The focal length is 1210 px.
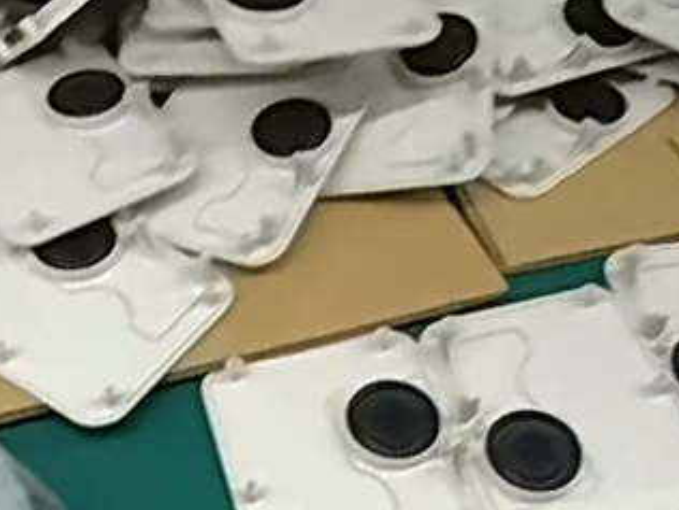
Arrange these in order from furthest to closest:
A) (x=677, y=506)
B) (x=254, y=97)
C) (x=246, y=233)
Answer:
(x=254, y=97) → (x=246, y=233) → (x=677, y=506)

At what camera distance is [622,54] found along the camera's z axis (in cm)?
62.5

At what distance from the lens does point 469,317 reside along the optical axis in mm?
542

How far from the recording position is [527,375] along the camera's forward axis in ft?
1.707

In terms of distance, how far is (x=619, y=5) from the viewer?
623 mm

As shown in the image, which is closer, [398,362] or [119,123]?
[398,362]

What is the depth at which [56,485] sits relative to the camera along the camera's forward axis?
467 millimetres

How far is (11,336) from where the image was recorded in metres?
0.504

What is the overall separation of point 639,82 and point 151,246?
27.7 centimetres

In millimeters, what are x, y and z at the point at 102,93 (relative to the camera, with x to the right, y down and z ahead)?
(-116, -78, 591)

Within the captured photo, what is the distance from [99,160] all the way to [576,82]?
24.7cm

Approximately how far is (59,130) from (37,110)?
0.76 inches

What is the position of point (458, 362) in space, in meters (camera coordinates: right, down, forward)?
(0.051, 0.047, 0.524)

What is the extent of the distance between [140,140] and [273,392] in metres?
0.144

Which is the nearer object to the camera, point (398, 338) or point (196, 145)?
point (398, 338)

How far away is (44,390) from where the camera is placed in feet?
1.616

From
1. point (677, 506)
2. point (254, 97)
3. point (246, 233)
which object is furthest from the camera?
point (254, 97)

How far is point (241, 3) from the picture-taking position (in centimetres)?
55.5

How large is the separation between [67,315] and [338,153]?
0.500ft

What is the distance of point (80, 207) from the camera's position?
21.43 inches

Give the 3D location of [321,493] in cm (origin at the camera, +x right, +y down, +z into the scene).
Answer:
(-0.7, 9.6, 48.0)

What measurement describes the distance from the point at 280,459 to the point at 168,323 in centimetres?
7.9

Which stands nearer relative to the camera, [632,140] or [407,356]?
[407,356]
